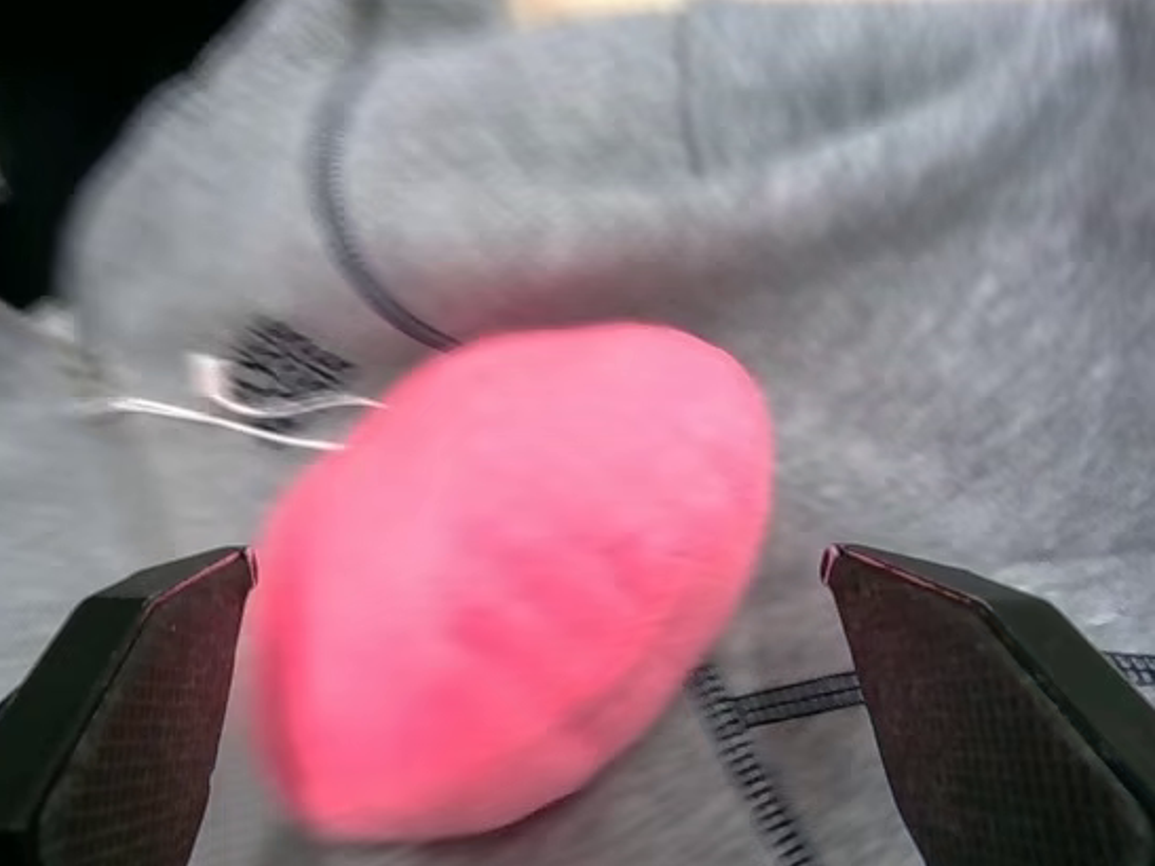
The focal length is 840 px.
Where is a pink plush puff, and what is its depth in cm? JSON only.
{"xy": [495, 581], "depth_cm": 9.8}
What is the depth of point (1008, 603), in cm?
7.4
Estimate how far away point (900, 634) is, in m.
0.088
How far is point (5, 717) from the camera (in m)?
0.064
